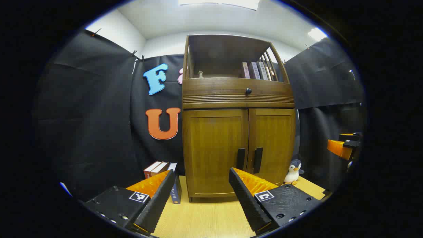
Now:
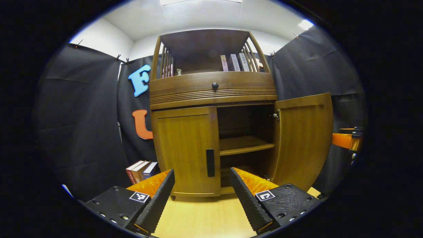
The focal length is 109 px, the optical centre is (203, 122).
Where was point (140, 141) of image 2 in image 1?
[152, 141]
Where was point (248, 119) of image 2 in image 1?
hidden
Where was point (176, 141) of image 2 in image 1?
[208, 141]
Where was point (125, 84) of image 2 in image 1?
[139, 81]
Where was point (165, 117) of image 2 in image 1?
[198, 117]
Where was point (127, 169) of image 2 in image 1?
[145, 170]
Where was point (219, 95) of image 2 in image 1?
[250, 100]
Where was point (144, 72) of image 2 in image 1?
[161, 71]
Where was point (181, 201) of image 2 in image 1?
[199, 203]
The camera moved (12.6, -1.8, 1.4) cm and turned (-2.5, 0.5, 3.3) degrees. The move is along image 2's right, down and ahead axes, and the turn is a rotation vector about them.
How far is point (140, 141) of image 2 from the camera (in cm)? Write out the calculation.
In image 1: (152, 141)
Lens distortion: too large to triangulate
Depth by eye ≈ 85.4 cm
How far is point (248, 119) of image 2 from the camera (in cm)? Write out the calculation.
In image 1: hidden, so can't triangulate
Depth by eye ≈ 74.0 cm
